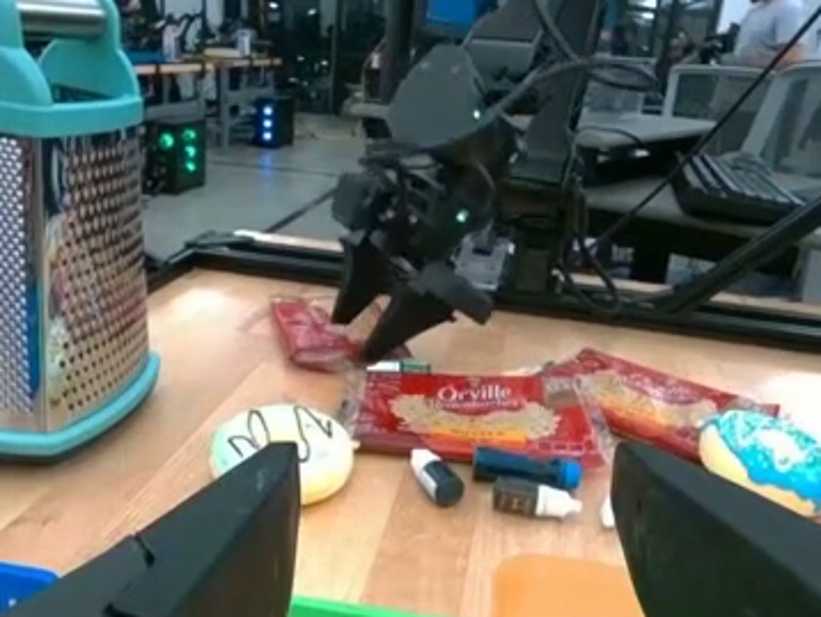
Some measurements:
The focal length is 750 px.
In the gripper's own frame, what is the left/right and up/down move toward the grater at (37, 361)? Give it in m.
left 0.204; down 0.096
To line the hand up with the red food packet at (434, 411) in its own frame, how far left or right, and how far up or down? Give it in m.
right 0.021; down 0.167
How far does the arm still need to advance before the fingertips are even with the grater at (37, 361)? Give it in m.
0.283
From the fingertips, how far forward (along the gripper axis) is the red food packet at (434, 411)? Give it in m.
0.368
